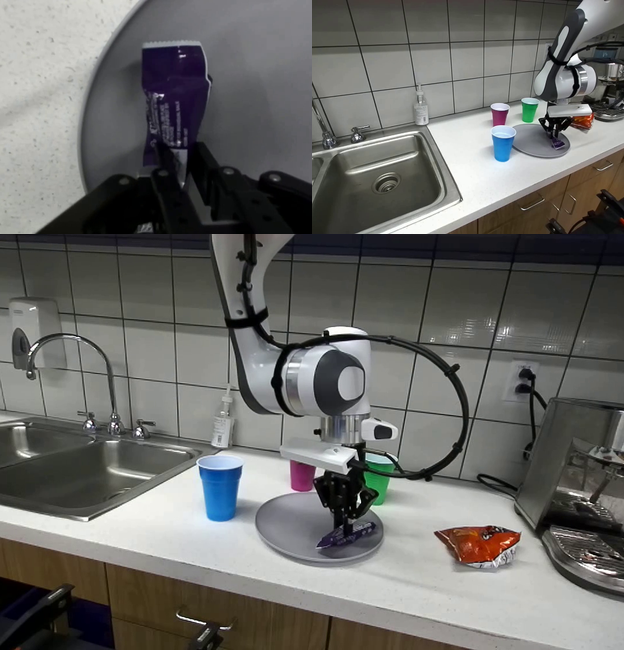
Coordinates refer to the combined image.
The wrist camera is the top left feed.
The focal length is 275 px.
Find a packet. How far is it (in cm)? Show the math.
Pixel: (175, 85)
Edge pixels: (146, 113), (204, 113)
Size in pixels = 204 − 146 = 58 px
Actual size ≈ 3.0 cm
Depth = focal length × actual size / size in pixels = 275 × 3.0 / 58 = 14.2 cm
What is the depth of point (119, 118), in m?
0.18
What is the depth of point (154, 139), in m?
0.16
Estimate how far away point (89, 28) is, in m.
0.17
